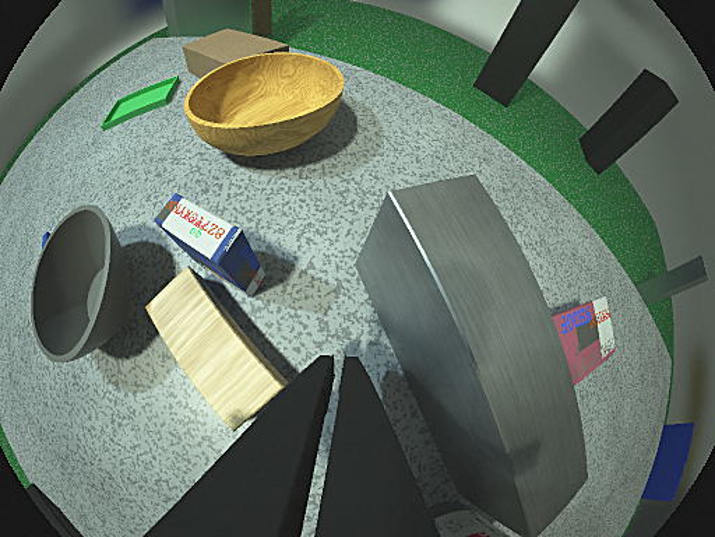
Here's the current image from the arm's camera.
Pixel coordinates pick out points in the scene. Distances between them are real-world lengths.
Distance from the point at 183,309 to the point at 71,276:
12.1 cm
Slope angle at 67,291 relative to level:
62°
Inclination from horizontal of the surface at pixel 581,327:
0°
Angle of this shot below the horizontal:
68°
